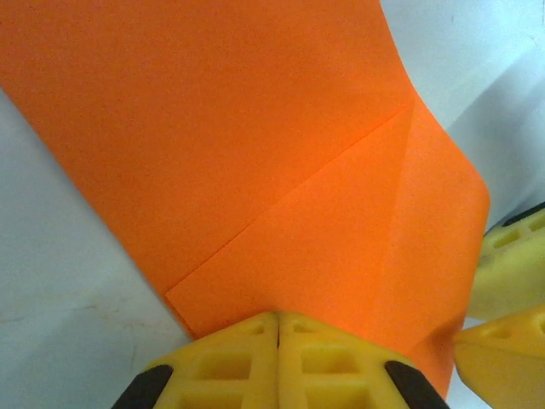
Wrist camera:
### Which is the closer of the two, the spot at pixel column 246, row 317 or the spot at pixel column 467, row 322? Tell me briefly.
The spot at pixel column 246, row 317 is closer to the camera.

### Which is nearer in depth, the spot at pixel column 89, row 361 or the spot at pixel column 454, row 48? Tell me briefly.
The spot at pixel column 89, row 361, I think.

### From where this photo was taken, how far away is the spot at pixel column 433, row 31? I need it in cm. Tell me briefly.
The depth is 11.3 cm.

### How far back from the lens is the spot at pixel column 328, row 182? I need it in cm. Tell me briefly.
I'd say 9.8 cm.

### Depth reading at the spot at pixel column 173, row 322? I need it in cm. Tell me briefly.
Looks like 8.2 cm.

